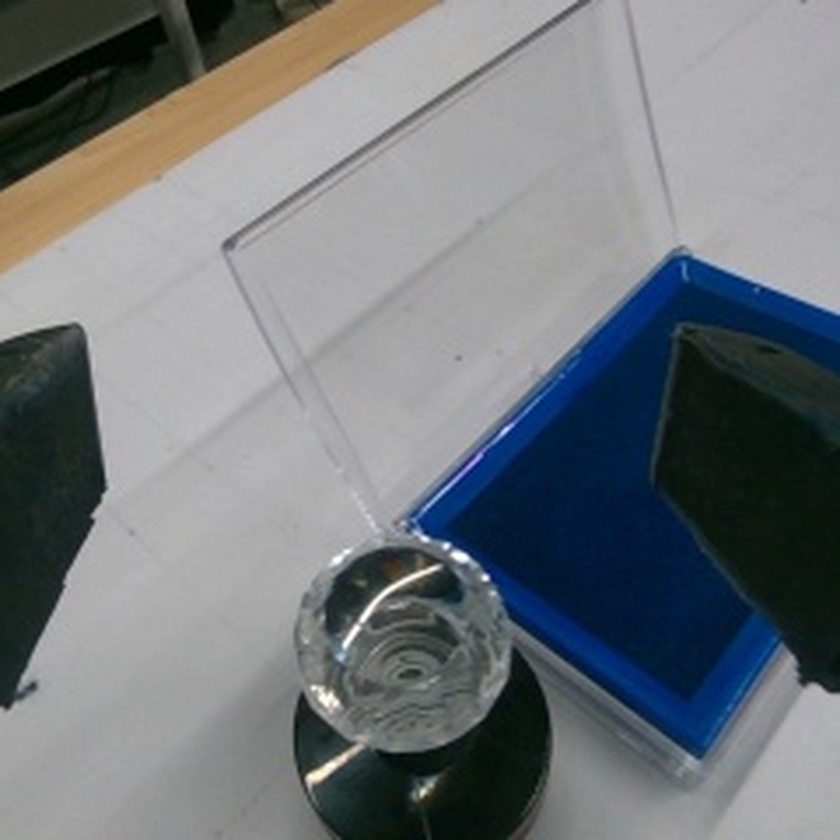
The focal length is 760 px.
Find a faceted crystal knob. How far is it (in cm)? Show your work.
Location: (404, 631)
Endpoints: (402, 537), (402, 750)
Span in the image = 750 − 537 = 213 px
True span ≈ 3.2 cm
Depth = focal length × true span ÷ span in the image = 760 × 3.2 ÷ 213 = 11.4 cm
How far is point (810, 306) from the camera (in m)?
0.22
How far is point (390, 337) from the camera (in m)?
0.20
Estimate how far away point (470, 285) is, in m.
0.21
